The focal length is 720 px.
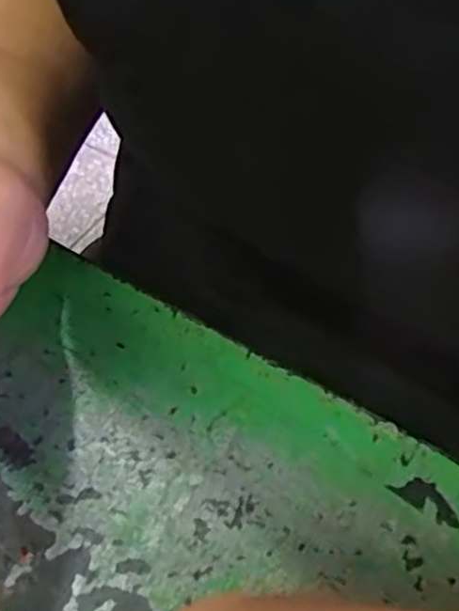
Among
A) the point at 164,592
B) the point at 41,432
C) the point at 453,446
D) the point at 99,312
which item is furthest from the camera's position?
the point at 453,446

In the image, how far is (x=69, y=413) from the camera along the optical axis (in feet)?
0.71

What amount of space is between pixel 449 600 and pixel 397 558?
15mm

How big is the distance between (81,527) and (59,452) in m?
0.02

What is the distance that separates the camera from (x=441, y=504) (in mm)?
209

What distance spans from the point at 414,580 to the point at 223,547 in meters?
0.05

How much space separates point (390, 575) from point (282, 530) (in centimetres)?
2.9

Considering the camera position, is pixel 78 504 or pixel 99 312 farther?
pixel 99 312

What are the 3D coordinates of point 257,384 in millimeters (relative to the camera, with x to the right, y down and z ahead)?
(8, 25, 229)

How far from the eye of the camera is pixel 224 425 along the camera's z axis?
21.8 cm

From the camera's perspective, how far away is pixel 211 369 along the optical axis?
0.23 meters

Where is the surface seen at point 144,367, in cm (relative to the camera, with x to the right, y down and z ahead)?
(-2.8, 2.0, 22.9)

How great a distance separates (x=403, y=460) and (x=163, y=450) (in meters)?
0.07

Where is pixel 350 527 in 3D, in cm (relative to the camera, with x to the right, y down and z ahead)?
(3.2, 6.1, 20.1)

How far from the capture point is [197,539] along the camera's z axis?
19.5 centimetres

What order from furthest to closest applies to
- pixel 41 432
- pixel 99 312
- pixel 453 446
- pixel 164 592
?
pixel 453 446
pixel 99 312
pixel 41 432
pixel 164 592

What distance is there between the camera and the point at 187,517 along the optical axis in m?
0.20

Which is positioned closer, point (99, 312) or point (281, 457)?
point (281, 457)

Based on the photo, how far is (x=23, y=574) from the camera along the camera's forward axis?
0.18 metres

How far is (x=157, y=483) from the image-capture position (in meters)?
0.20

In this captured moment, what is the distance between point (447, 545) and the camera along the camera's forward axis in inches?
7.93
